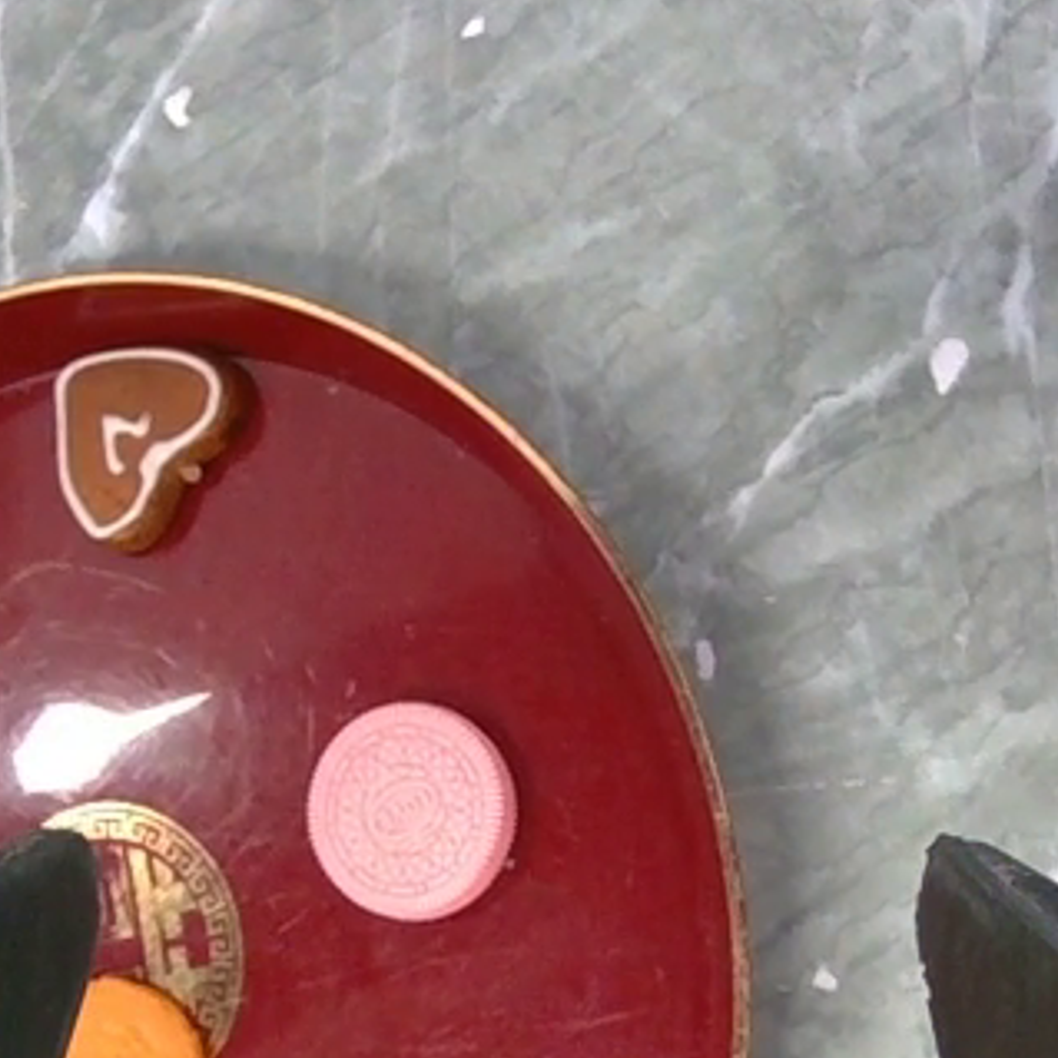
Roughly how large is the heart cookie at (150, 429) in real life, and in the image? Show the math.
Real size ≈ 4.4 cm
Edges: (150, 349), (150, 545)
Apparent size = 545 - 349 = 196 px
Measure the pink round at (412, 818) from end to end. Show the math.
Real size ≈ 4.4 cm
Edges: (412, 704), (412, 920)
Apparent size = 920 - 704 = 216 px
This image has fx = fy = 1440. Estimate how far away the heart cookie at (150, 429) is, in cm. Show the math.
Depth = focal length * real size / apparent size = 1440 * 4.4 / 196 = 32.3 cm
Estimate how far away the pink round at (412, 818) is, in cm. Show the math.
Depth = focal length * real size / apparent size = 1440 * 4.4 / 216 = 29.3 cm
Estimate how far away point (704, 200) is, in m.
0.302
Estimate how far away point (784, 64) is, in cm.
29.9
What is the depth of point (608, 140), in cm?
31.0
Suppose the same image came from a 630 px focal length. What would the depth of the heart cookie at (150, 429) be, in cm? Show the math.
Depth = focal length * real size / apparent size = 630 * 4.4 / 196 = 14.1 cm
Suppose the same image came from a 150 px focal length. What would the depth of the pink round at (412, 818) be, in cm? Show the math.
Depth = focal length * real size / apparent size = 150 * 4.4 / 216 = 3.1 cm
